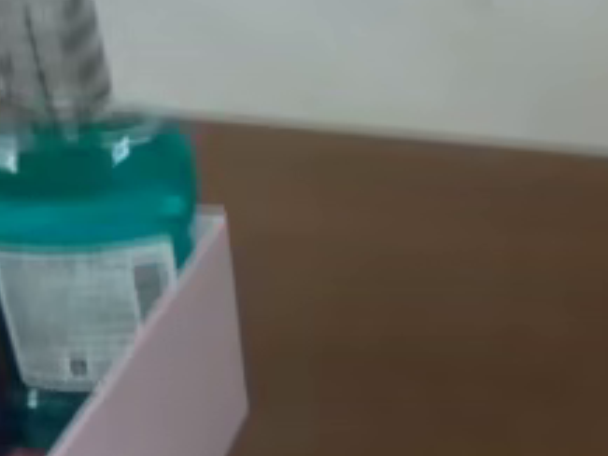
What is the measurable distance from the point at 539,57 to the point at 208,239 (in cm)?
33.9

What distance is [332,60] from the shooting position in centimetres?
63.4

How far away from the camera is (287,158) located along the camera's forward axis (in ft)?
2.011

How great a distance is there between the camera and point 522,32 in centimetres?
58.2

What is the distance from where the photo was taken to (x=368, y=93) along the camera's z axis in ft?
2.090

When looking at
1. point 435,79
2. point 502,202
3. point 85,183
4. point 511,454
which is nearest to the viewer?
point 85,183

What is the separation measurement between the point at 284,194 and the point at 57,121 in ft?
0.909

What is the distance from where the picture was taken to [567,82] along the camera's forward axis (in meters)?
0.589

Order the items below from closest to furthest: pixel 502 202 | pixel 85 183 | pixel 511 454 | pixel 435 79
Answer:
pixel 85 183
pixel 511 454
pixel 502 202
pixel 435 79

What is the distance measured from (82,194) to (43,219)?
0.016 metres

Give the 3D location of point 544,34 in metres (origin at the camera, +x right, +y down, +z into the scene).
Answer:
(0.158, -0.127, 0.579)

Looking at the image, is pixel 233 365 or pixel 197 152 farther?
pixel 197 152

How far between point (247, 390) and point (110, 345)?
85 millimetres

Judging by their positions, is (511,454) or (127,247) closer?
(127,247)

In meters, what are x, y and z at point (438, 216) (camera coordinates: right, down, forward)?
(0.080, -0.007, 0.532)

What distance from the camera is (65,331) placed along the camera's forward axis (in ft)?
1.095

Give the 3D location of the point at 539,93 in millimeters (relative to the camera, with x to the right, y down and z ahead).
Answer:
(159, -91, 598)

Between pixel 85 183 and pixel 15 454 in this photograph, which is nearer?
pixel 85 183

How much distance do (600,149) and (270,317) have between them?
0.284m

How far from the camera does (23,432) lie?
36.4 centimetres

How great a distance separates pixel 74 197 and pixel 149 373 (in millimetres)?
63

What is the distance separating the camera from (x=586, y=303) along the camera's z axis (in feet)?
1.450

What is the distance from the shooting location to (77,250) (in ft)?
1.037
